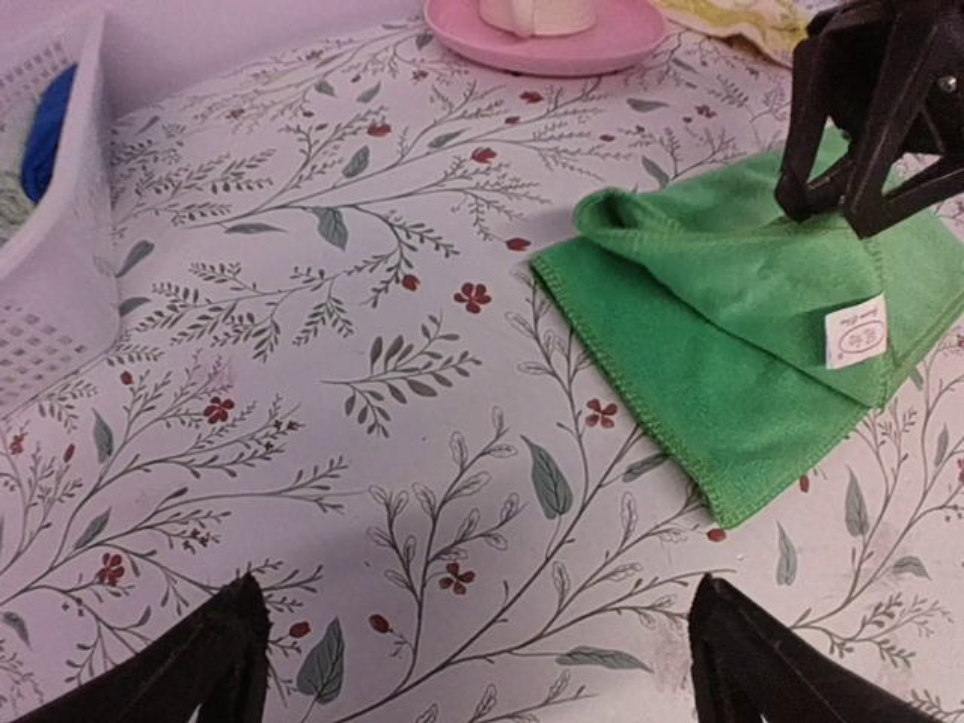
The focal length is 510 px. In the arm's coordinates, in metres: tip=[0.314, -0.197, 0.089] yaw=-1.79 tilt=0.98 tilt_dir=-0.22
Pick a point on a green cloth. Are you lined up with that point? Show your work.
Green cloth: pixel (695, 292)
Going straight down, the gripper lands at: (480, 621)
Error right in the image ~ 0.090 m
Error up in the image ~ 0.120 m
Image right, in the arm's axes = (cos(yaw), sin(yaw)) = (cos(-1.79), sin(-1.79)) = (-0.217, -0.976)
Image up, in the arm's axes = (-sin(yaw), cos(yaw)) = (0.976, -0.217)
Move = error right * image right + error up * image up = 0.090 * (-0.217, -0.976) + 0.120 * (0.976, -0.217) = (0.098, -0.114) m
Target = tip + move = (0.314, -0.197) + (0.098, -0.114) = (0.412, -0.311) m
Distance to move = sqrt(0.098**2 + (-0.114)**2) = 0.150 m
Lined up (within 0.02 m)? 0.150 >= 0.02, so no
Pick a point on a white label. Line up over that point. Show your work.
White label: pixel (854, 327)
Going straight down, the gripper lands at: (480, 621)
Error right in the image ~ 0.156 m
Error up in the image ~ 0.094 m
Image right, in the arm's axes = (cos(yaw), sin(yaw)) = (cos(-1.79), sin(-1.79)) = (-0.217, -0.976)
Image up, in the arm's axes = (-sin(yaw), cos(yaw)) = (0.976, -0.217)
Move = error right * image right + error up * image up = 0.156 * (-0.217, -0.976) + 0.094 * (0.976, -0.217) = (0.058, -0.173) m
Target = tip + move = (0.314, -0.197) + (0.058, -0.173) = (0.372, -0.370) m
Distance to move = sqrt(0.058**2 + (-0.173)**2) = 0.182 m
Lined up before the move (within 0.02 m)? 0.182 >= 0.02, so no
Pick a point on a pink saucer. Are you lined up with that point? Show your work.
Pink saucer: pixel (627, 33)
Going straight down, the gripper lands at: (480, 621)
Error right in the image ~ 0.128 m
Error up in the image ~ 0.416 m
Image right, in the arm's axes = (cos(yaw), sin(yaw)) = (cos(-1.79), sin(-1.79)) = (-0.217, -0.976)
Image up, in the arm's axes = (-sin(yaw), cos(yaw)) = (0.976, -0.217)
Move = error right * image right + error up * image up = 0.128 * (-0.217, -0.976) + 0.416 * (0.976, -0.217) = (0.378, -0.215) m
Target = tip + move = (0.314, -0.197) + (0.378, -0.215) = (0.692, -0.412) m
Distance to move = sqrt(0.378**2 + (-0.215)**2) = 0.435 m
Lined up (within 0.02 m)? 0.435 >= 0.02, so no
